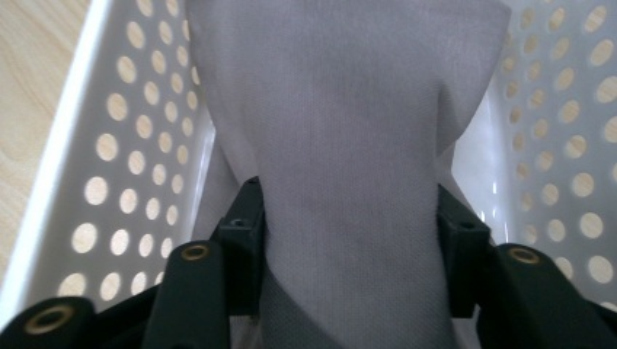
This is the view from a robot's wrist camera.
Prompt: How far is point (156, 207) from where the picture was taken in mm? Leave out the unit.
Response: 125

Prompt: Which has the larger depth value, point (198, 143) or point (313, 96)?
Response: point (198, 143)

Prompt: Which of point (178, 95) or point (45, 249) is the shorter distance from the camera?
Response: point (45, 249)

